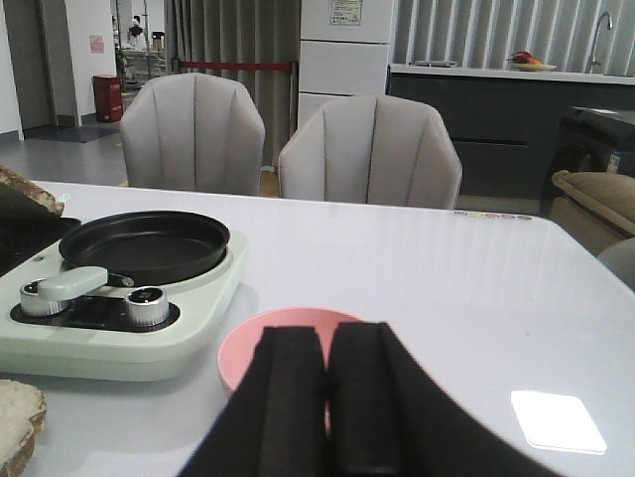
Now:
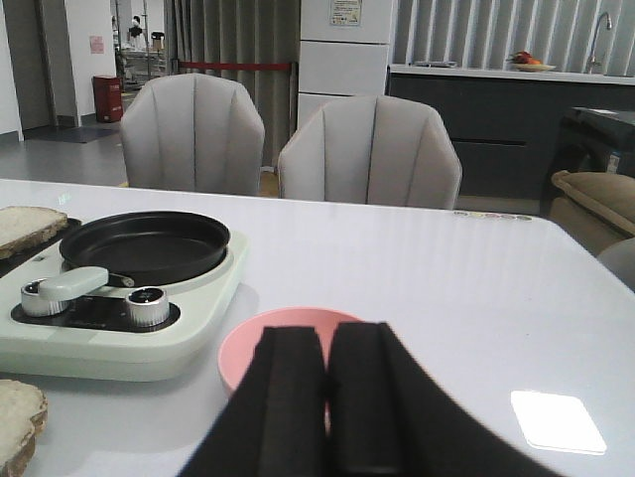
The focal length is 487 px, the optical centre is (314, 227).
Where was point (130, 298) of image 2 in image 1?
[129, 298]
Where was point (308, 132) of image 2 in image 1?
[308, 132]
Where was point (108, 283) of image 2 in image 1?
[108, 283]
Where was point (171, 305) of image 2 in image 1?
[170, 305]
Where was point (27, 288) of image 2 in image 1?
[26, 288]
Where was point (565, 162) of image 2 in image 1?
[565, 162]
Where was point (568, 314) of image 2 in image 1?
[568, 314]
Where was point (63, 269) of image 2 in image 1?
[63, 269]
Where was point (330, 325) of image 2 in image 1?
[330, 325]
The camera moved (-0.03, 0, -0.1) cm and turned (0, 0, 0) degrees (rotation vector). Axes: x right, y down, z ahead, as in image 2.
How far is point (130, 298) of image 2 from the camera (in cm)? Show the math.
Same point in image 1: (129, 298)
Lens distortion: small
Without the rotation = (129, 298) rotated by (0, 0, 0) degrees = (129, 298)
Parallax in x = 129 - 130 = -1 px, too small to triangulate
Depth ≈ 38.6 cm
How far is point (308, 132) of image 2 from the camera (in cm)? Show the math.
Same point in image 1: (308, 132)
Lens distortion: small
Without the rotation = (308, 132) rotated by (0, 0, 0) degrees = (308, 132)
Parallax in x = 308 - 308 = 0 px, too small to triangulate
Depth ≈ 130.0 cm
